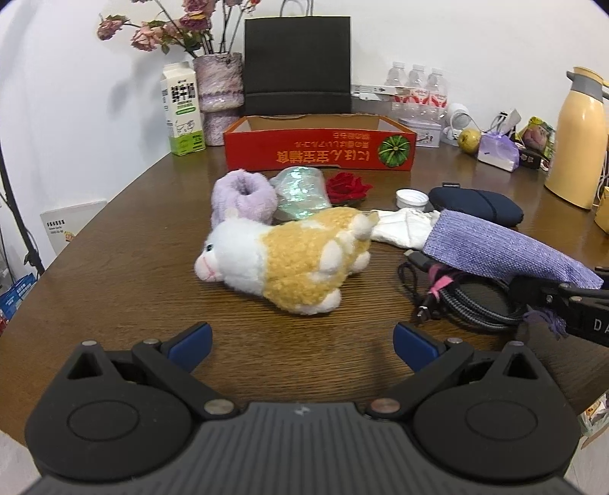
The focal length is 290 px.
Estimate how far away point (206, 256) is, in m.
0.206
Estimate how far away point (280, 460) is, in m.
0.043
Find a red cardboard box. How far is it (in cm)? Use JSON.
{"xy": [345, 141], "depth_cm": 43.9}
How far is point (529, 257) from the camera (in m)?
0.146
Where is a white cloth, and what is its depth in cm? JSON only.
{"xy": [407, 227], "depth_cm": 28.0}
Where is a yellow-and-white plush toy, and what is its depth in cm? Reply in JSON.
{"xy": [299, 265], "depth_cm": 17.1}
